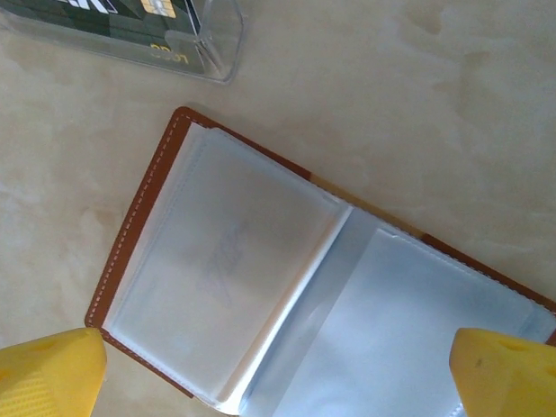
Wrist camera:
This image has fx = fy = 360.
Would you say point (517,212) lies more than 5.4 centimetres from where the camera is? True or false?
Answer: True
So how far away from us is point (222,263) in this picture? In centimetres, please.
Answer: 13.0 centimetres
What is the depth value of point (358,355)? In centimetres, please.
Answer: 12.4 centimetres
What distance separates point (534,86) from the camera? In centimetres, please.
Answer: 11.6 centimetres
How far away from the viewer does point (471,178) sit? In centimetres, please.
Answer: 12.2 centimetres
